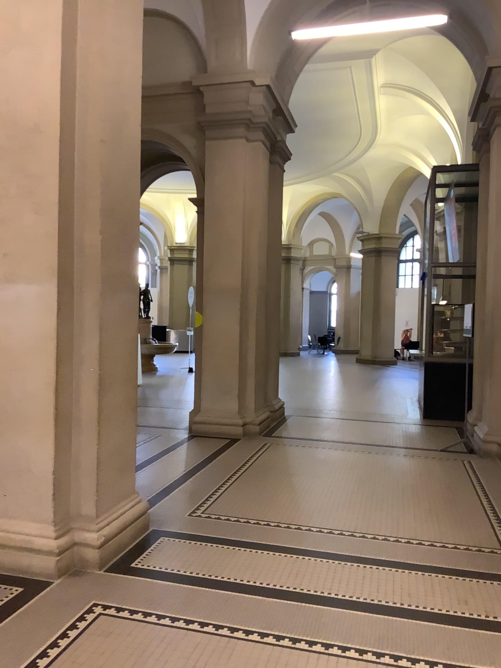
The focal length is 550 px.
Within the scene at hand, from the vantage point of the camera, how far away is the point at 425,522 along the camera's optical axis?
167 inches

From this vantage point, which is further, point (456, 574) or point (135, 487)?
point (135, 487)

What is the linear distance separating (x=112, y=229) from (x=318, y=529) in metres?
2.59

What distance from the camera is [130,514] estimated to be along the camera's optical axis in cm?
386

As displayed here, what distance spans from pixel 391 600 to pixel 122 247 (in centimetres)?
269

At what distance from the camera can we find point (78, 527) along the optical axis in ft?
11.3

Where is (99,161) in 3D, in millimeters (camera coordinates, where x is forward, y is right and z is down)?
(3520, -954, -1046)

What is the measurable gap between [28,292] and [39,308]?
0.12 m

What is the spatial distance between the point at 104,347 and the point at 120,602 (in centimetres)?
150

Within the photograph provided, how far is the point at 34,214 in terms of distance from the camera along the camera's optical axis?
3404 millimetres

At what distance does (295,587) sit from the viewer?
10.6 ft

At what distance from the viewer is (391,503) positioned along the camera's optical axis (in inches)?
182

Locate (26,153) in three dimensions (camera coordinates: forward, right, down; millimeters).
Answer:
(3408, -1372, -1061)

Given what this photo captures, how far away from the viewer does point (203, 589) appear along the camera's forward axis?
3174mm

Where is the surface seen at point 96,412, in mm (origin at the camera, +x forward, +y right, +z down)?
(3514, -968, 542)

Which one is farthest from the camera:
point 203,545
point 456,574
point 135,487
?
point 135,487

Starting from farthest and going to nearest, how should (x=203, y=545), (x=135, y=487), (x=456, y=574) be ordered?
(x=135, y=487)
(x=203, y=545)
(x=456, y=574)

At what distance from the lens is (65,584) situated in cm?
319

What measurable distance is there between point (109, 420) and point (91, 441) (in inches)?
8.3

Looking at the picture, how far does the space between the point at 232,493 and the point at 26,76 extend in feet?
11.5

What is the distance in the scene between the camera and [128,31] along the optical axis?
3803 millimetres
